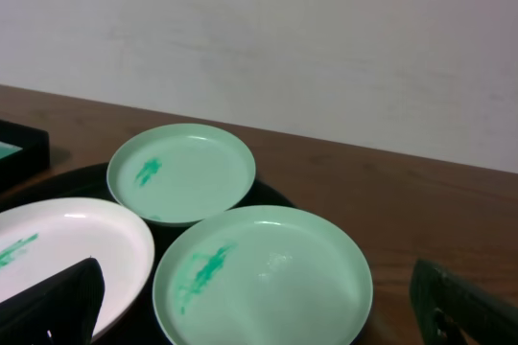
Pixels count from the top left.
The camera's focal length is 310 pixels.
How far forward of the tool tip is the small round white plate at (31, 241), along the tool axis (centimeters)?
About 17.4 cm, forward only.
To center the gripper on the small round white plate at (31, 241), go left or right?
The answer is left.
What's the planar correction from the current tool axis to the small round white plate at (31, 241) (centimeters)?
It's 21.8 cm left and 11.7 cm down in the gripper's frame.
